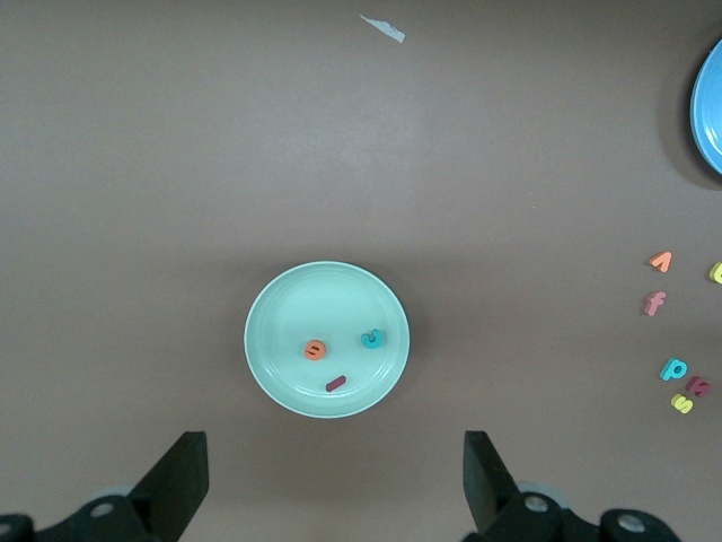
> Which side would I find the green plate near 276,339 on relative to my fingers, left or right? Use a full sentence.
To line up with the green plate near 276,339, the gripper must shift left.
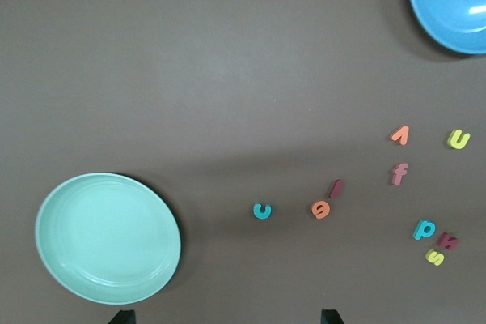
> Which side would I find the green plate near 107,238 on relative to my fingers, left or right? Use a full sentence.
To line up with the green plate near 107,238, the gripper must shift left.
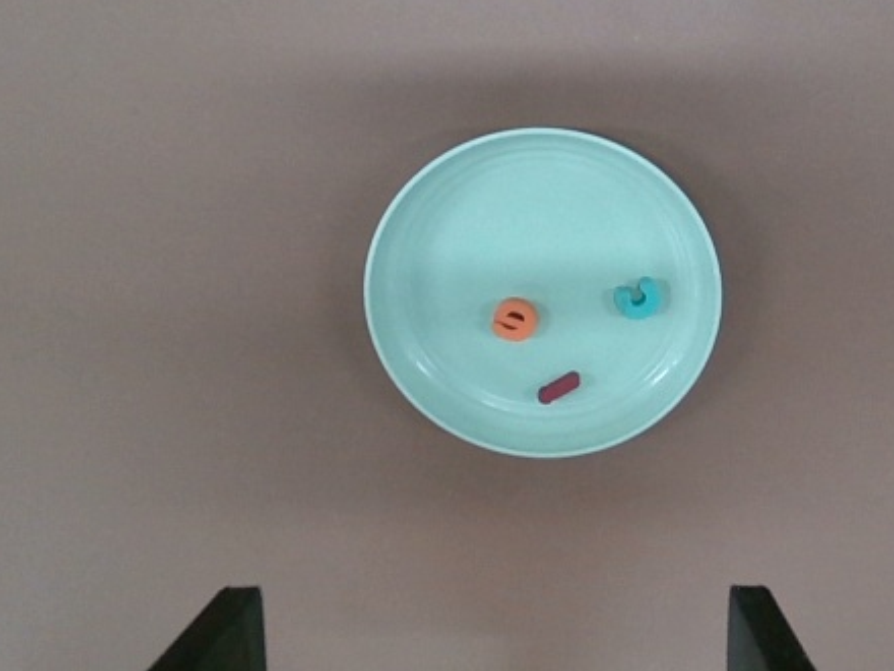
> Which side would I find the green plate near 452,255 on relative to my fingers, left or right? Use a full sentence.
To line up with the green plate near 452,255, the gripper must shift left.
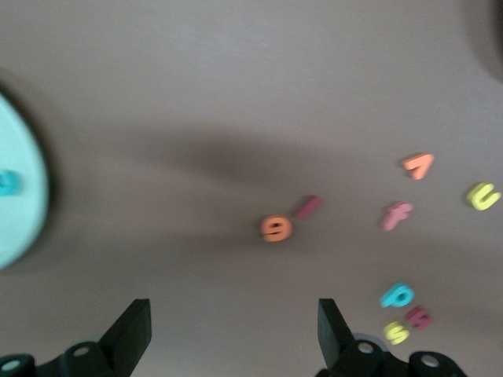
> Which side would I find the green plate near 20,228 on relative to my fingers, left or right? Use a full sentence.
To line up with the green plate near 20,228, the gripper must shift left.
